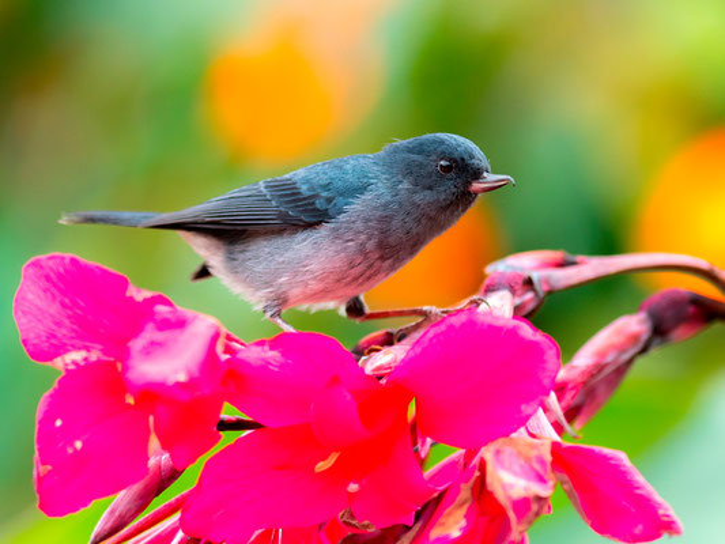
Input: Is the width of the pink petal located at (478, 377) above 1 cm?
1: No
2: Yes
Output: 2: Yes
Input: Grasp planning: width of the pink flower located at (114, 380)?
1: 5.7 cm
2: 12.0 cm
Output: 1: 5.7 cm
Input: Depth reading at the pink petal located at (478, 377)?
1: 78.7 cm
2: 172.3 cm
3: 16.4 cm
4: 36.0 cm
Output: 4: 36.0 cm
